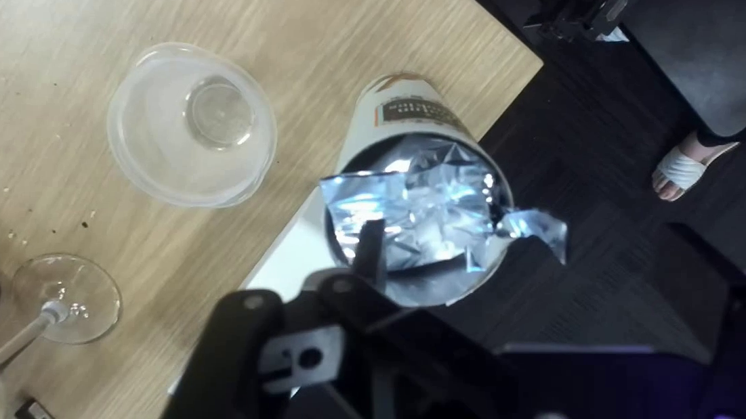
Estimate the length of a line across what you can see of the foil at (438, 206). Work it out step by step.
Actual span ≈ 6.3 cm
Edges: (414, 134), (468, 292)
Span in pixels = √((468 − 414)² + (292 − 134)²) = 167 px
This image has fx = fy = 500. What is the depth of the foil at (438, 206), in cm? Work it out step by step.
Distance from the camera = focal length × actual span / span in pixels = 500 × 6.3 / 167 = 18.9 cm
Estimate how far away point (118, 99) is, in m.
0.288
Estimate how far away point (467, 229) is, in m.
0.180
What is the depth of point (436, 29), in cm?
35.6
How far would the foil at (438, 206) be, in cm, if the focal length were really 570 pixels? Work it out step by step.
Distance from the camera = focal length × actual span / span in pixels = 570 × 6.3 / 167 = 21.5 cm
